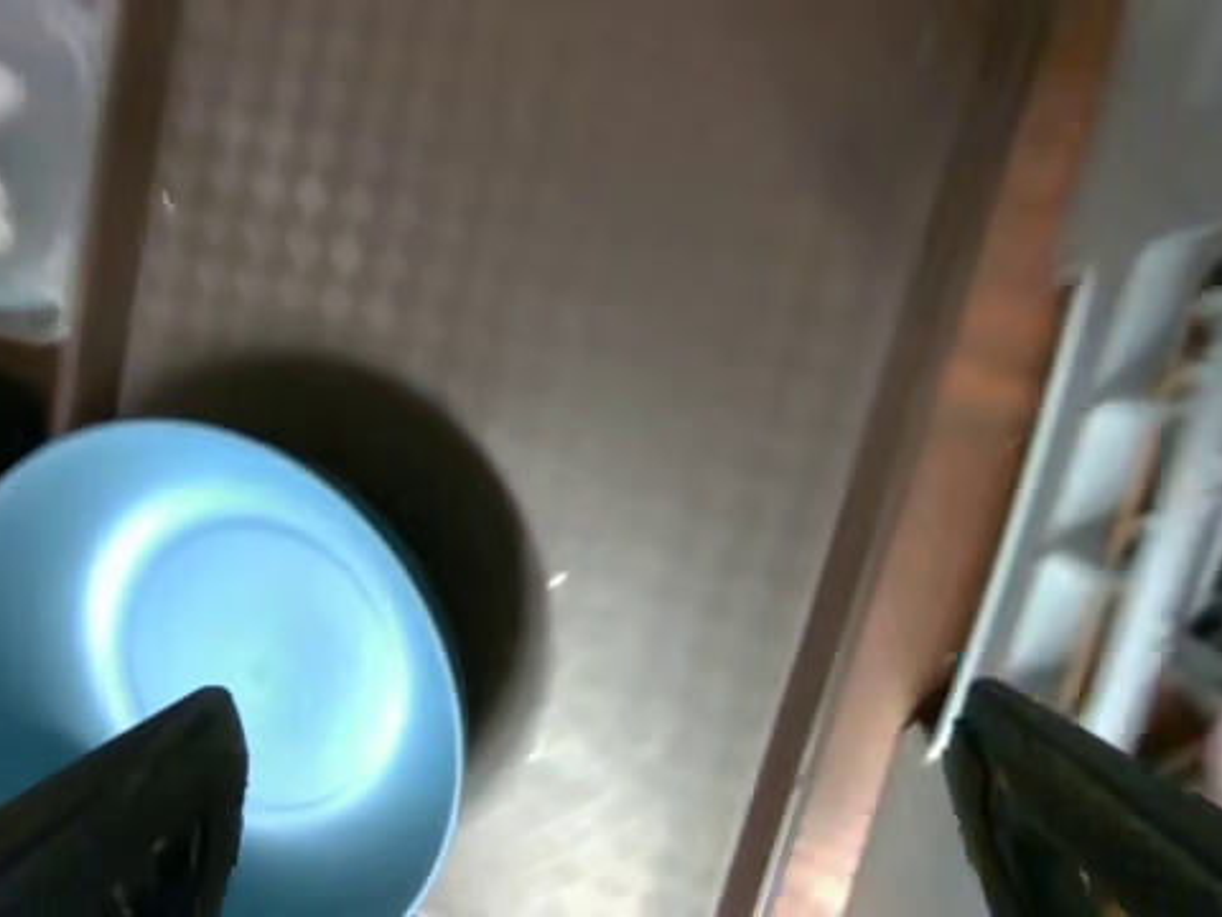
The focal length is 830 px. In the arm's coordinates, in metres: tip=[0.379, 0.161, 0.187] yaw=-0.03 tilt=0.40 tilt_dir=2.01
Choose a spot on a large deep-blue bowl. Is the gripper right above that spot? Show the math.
Large deep-blue bowl: at (159, 635)
Where the gripper would land: (690, 516)
Offset right in the picture ≈ -0.206 m
Offset up in the picture ≈ -0.055 m
Picture right, in the arm's axes = (cos(yaw), sin(yaw)) = (cos(-0.03), sin(-0.03)) = (1.000, -0.030)
Picture up, in the arm's axes = (-sin(yaw), cos(yaw)) = (0.030, 1.000)
Move = offset right × picture right + offset up × picture up = -0.206 × (1.000, -0.030) + (-0.055) × (0.030, 1.000) = (-0.208, -0.049) m
Target = tip + move = (0.379, 0.161) + (-0.208, -0.049) = (0.171, 0.112) m
Length of the move = √((-0.208)² + (-0.049)²) = 0.214 m
Lined up (within 0.02 m)? 0.214 ≥ 0.02, so no
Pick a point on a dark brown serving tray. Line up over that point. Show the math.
Dark brown serving tray: at (617, 304)
Where the gripper would land: (690, 516)
Offset right in the picture ≈ -0.025 m
Offset up in the picture ≈ 0.072 m
Picture right, in the arm's axes = (cos(yaw), sin(yaw)) = (cos(-0.03), sin(-0.03)) = (1.000, -0.030)
Picture up, in the arm's axes = (-sin(yaw), cos(yaw)) = (0.030, 1.000)
Move = offset right × picture right + offset up × picture up = -0.025 × (1.000, -0.030) + 0.072 × (0.030, 1.000) = (-0.023, 0.073) m
Target = tip + move = (0.379, 0.161) + (-0.023, 0.073) = (0.356, 0.234) m
Length of the move = √((-0.023)² + 0.073²) = 0.077 m
Already lined up (within 0.02 m)? 0.077 ≥ 0.02, so no
